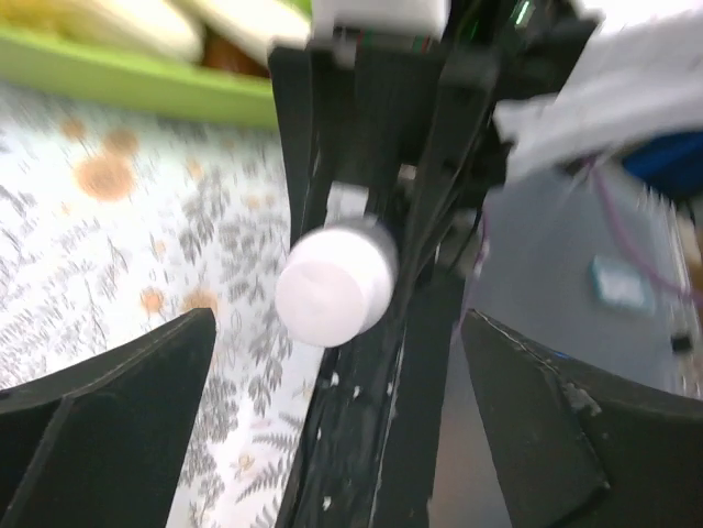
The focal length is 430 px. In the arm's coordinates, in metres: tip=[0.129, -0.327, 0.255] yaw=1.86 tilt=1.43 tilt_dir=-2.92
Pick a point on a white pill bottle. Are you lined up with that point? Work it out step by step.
White pill bottle: at (337, 277)
Spot straight below the gripper: (305, 348)
Error right in the picture ≈ 0.002 m
Error up in the picture ≈ 0.021 m
Picture right, in the arm's axes = (cos(yaw), sin(yaw)) = (cos(1.86), sin(1.86)) = (-0.285, 0.958)
Picture up, in the arm's axes = (-sin(yaw), cos(yaw)) = (-0.958, -0.285)
Move = error right × picture right + error up × picture up = 0.002 × (-0.285, 0.958) + 0.021 × (-0.958, -0.285) = (-0.021, -0.004) m
New position = tip + move = (0.129, -0.327) + (-0.021, -0.004) = (0.108, -0.331) m
Distance to move = √((-0.021)² + (-0.004)²) = 0.021 m
Lined up (within 0.02 m)? 0.021 ≥ 0.02, so no
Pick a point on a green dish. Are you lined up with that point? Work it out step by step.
Green dish: at (45, 63)
Spot straight below the gripper: (305, 348)
Error right in the picture ≈ -0.181 m
Error up in the picture ≈ 0.240 m
Picture right, in the arm's axes = (cos(yaw), sin(yaw)) = (cos(1.86), sin(1.86)) = (-0.285, 0.958)
Picture up, in the arm's axes = (-sin(yaw), cos(yaw)) = (-0.958, -0.285)
Move = error right × picture right + error up × picture up = -0.181 × (-0.285, 0.958) + 0.240 × (-0.958, -0.285) = (-0.178, -0.242) m
New position = tip + move = (0.129, -0.327) + (-0.178, -0.242) = (-0.049, -0.569) m
Distance to move = √((-0.178)² + (-0.242)²) = 0.300 m
Lined up (within 0.02 m)? 0.300 ≥ 0.02, so no
